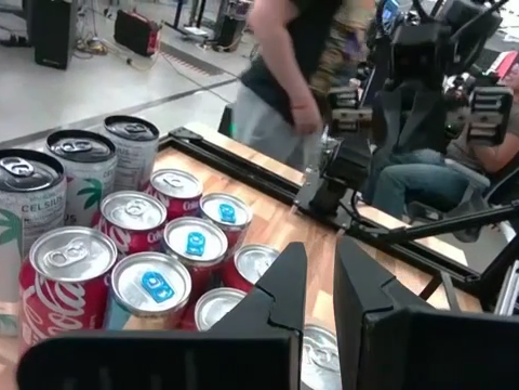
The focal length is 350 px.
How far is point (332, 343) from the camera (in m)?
0.26
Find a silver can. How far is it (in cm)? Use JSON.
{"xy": [17, 184], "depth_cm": 23.4}
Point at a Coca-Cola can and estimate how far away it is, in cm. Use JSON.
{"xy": [152, 283], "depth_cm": 23.3}
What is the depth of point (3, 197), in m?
0.23
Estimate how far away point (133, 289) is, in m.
0.23
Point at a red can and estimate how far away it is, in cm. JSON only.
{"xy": [174, 187], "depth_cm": 35.5}
